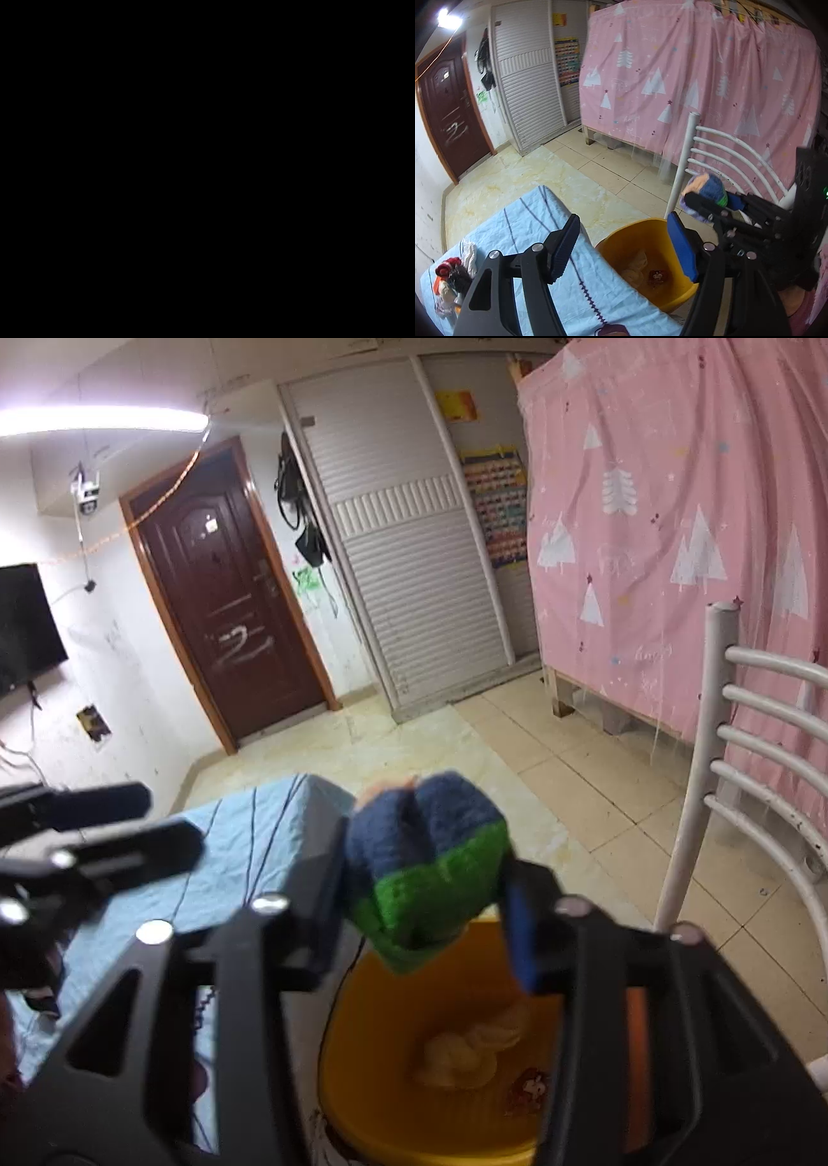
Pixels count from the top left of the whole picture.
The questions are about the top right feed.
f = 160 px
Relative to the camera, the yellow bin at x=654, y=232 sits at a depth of 415 mm.
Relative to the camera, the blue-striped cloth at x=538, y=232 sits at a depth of 237 mm.
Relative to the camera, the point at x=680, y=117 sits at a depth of 1012 mm.
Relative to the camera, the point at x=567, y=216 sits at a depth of 274 mm.
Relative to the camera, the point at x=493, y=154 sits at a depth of 1798 mm.
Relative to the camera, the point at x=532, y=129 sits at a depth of 1683 mm.
